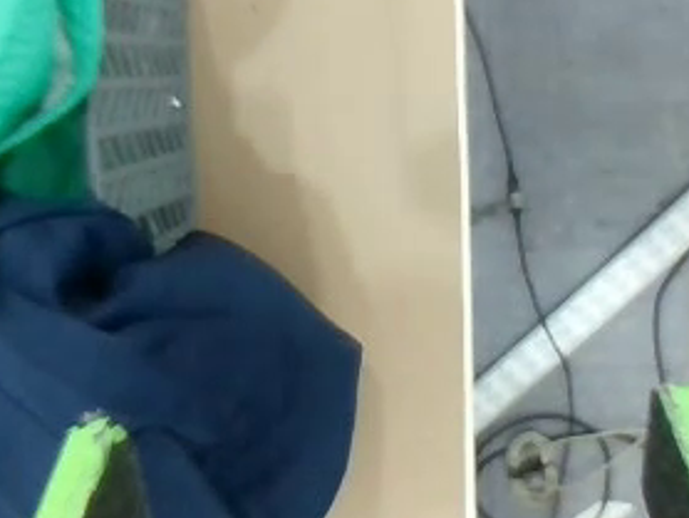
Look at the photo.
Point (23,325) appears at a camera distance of 9.8 inches.
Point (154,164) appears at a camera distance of 14.6 inches.
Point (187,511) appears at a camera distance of 12.2 inches.
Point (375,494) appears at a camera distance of 17.7 inches.
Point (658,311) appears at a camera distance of 51.4 inches.
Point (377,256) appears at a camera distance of 16.7 inches.
